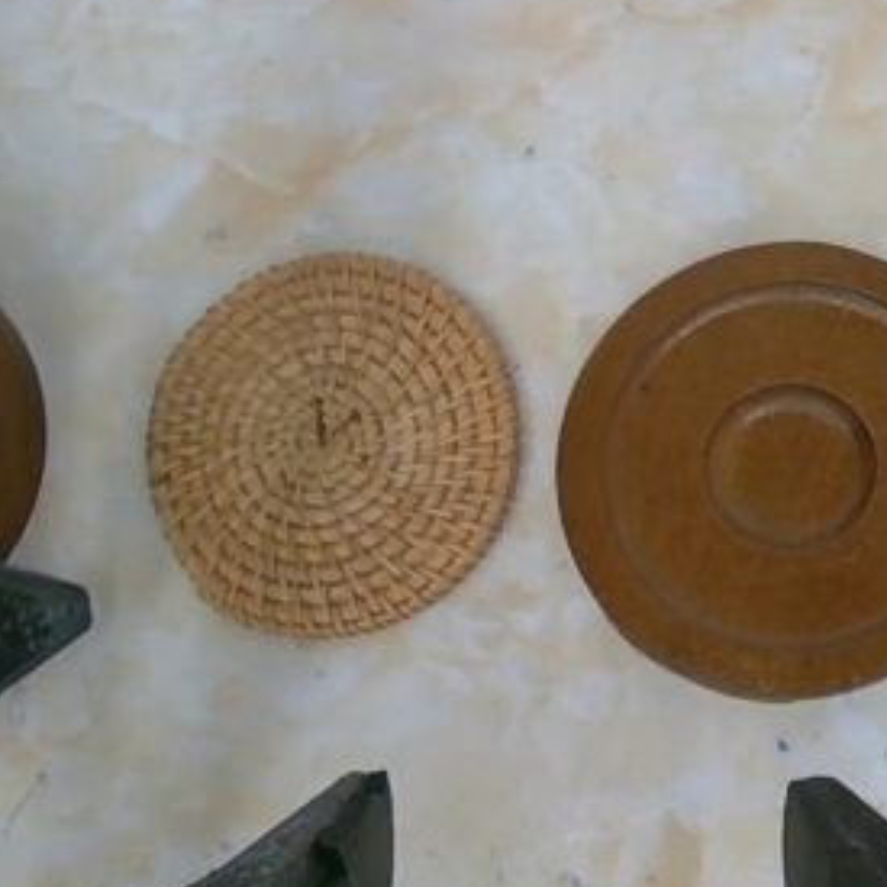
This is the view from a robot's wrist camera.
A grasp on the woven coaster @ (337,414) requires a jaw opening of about 97 millimetres.
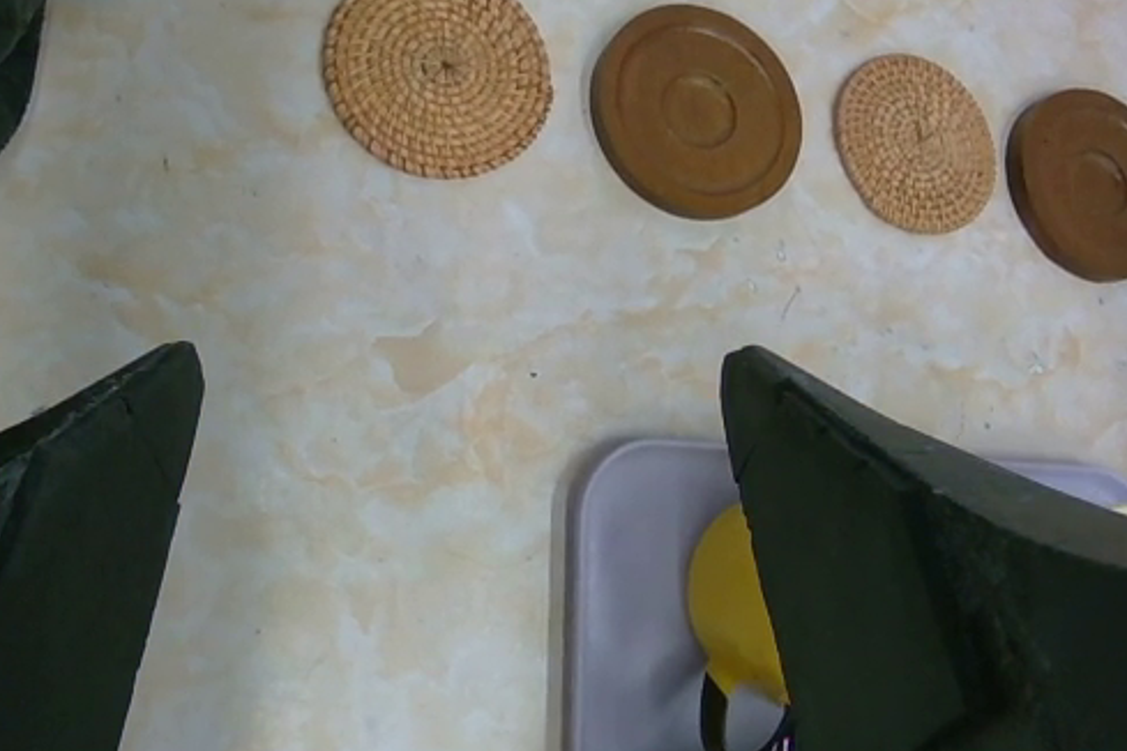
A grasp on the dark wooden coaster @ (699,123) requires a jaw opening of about 108 millimetres.
